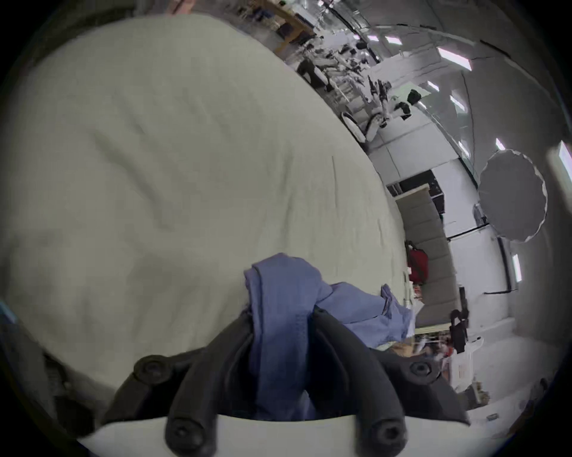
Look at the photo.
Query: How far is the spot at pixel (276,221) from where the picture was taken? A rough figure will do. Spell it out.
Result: twenty-three centimetres
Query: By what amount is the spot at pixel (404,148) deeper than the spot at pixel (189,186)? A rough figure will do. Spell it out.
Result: two hundred thirty-five centimetres
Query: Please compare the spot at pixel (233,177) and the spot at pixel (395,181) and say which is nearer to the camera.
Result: the spot at pixel (233,177)
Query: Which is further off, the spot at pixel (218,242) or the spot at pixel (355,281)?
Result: the spot at pixel (355,281)
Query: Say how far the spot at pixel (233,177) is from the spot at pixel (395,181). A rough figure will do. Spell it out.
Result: three hundred twenty centimetres
